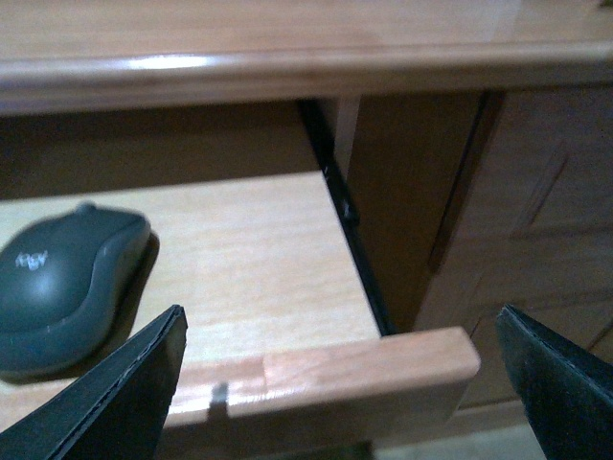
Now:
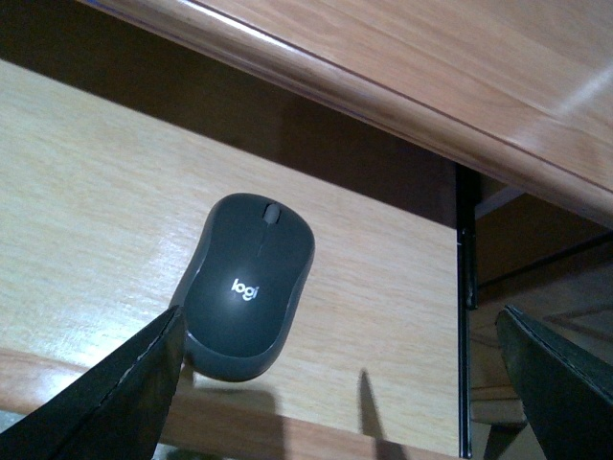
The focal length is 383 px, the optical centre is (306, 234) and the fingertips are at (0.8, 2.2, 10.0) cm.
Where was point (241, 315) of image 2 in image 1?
[26, 284]
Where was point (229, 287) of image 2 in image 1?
[13, 266]
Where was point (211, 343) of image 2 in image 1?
out of view
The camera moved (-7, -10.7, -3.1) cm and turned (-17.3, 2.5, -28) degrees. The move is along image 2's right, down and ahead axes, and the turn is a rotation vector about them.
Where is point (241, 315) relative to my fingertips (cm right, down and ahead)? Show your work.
Same point in image 1: (26, 284)
Lens distortion: small
With the camera's turn undone = (26, 284) rotated by (17.3, -2.5, 28) degrees = (21, 15)
Shift in y = 15 - 315 = -300 px
Pixels from centre = 15 - 234 = -219 px
Depth = (focal length * move down - pixels from centre * move ahead) / shift = (383 * (-10.7) - (-219) * (-3.1)) / (-300) = (-4098.1 - 678.9) / (-300) = -4777 / (-300) = 15.9 cm
Right of the camera = (x - centre x) * depth / focal length = (241 - 306) * 15.9 / 383 = -2.7 cm
Down from the camera = (y - centre y) * depth / focal length = (315 - 234) * 15.9 / 383 = 3.4 cm
From the fingertips = (right, down, depth) - fingertips = (-2.7, 3.4, 15.9) - (0.8, 2.2, 10.0) = (-3.5, 1.2, 5.9) cm
Would the fingertips close on that exact spot? no
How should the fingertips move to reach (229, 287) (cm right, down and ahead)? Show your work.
Same point in image 1: (13, 266)
Lens distortion: small
With the camera's turn undone = (13, 266) rotated by (17.3, -2.5, 28) degrees = (12, -13)
Shift in y = -13 - 287 = -300 px
Pixels from centre = -13 - 234 = -247 px
Depth = (focal length * move down - pixels from centre * move ahead) / shift = (383 * (-10.7) - (-247) * (-3.1)) / (-300) = (-4098.1 - 765.7) / (-300) = -4863.8 / (-300) = 16.2 cm
Right of the camera = (x - centre x) * depth / focal length = (229 - 306) * 16.2 / 383 = -3.3 cm
Down from the camera = (y - centre y) * depth / focal length = (287 - 234) * 16.2 / 383 = 2.2 cm
From the fingertips = (right, down, depth) - fingertips = (-3.3, 2.2, 16.2) - (0.8, 2.2, 10.0) = (-4.1, 0.0, 6.2) cm
Would the fingertips close on that exact spot? no
